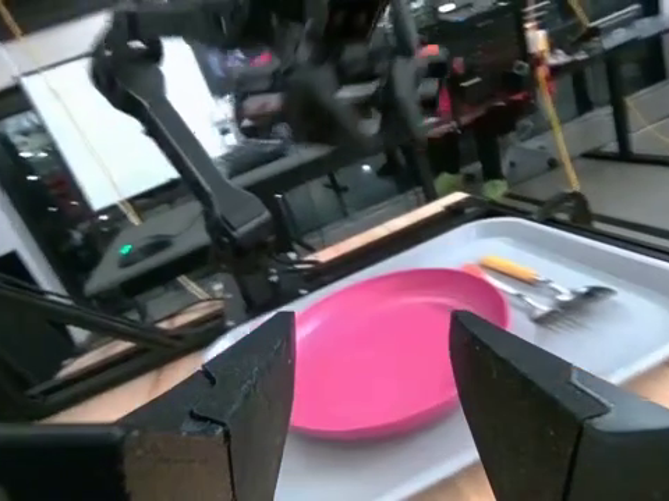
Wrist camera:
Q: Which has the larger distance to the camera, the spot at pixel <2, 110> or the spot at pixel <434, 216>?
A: The spot at pixel <2, 110>
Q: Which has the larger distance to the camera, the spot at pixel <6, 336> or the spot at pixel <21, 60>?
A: The spot at pixel <21, 60>
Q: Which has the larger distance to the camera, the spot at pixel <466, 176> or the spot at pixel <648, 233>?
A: The spot at pixel <466, 176>
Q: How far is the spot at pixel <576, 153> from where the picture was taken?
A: Approx. 3.31 m
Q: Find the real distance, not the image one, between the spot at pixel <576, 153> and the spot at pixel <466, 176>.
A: Approx. 0.80 m
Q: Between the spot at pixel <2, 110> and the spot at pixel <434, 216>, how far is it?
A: Approx. 3.40 m
